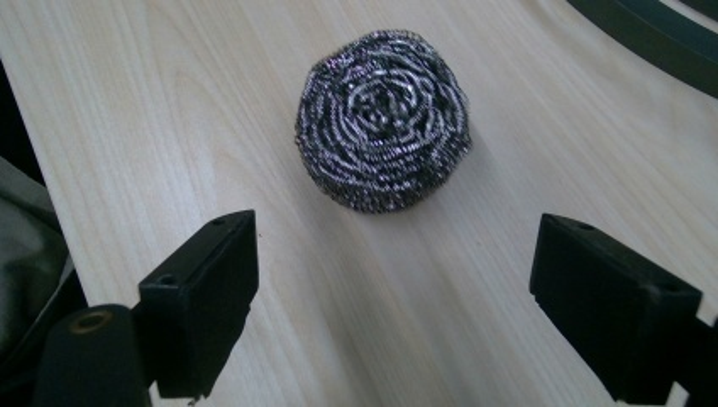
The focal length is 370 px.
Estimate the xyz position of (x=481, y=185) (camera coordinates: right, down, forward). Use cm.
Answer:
(5.0, -0.8, 14.7)

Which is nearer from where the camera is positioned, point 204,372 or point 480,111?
point 204,372

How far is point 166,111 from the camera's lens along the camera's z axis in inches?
6.23

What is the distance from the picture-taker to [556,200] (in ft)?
0.474

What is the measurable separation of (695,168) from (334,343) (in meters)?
0.158

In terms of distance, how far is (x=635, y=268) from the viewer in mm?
67

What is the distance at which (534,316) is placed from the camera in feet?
0.445

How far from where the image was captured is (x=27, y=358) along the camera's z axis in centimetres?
21.1

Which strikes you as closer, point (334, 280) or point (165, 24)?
point (334, 280)

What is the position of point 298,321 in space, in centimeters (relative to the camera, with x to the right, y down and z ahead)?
(-2.2, 4.4, 13.8)

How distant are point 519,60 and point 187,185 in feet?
0.494

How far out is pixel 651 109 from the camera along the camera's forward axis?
0.497ft

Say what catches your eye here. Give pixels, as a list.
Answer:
- round steel-wire scouring ball (385, 116)

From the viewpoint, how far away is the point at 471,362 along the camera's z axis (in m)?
0.133

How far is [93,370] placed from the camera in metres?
0.050

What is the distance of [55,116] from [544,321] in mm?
218

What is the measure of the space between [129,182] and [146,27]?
7.4 cm
